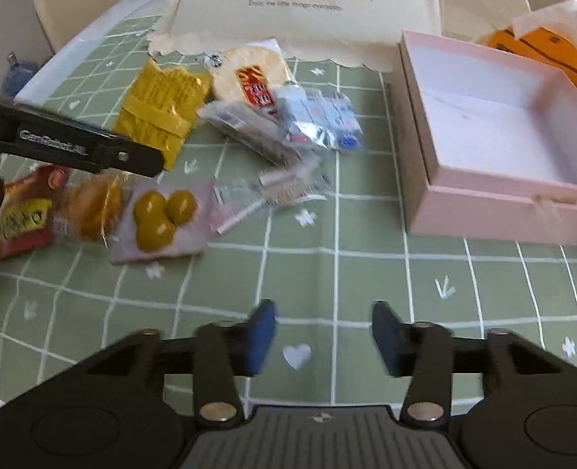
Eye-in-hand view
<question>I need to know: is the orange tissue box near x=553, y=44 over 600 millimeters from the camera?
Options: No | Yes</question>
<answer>No</answer>
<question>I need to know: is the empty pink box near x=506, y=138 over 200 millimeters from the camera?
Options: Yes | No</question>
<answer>Yes</answer>
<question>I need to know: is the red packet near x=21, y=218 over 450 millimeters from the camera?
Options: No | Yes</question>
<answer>No</answer>
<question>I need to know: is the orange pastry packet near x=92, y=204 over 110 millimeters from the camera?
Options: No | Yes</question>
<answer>Yes</answer>
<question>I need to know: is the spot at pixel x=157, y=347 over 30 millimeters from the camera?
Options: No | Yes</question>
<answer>Yes</answer>
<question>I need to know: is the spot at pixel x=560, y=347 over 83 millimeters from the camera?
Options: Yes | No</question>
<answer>Yes</answer>
